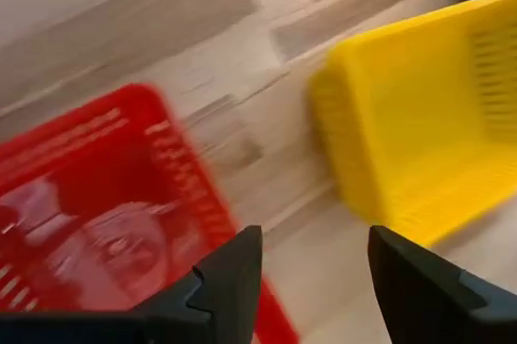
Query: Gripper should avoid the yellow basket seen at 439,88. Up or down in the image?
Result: down
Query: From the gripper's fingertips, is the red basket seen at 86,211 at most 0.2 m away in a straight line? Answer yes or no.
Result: yes
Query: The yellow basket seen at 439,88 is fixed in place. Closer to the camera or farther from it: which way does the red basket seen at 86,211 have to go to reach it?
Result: farther
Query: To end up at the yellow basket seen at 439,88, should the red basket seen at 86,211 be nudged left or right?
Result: right
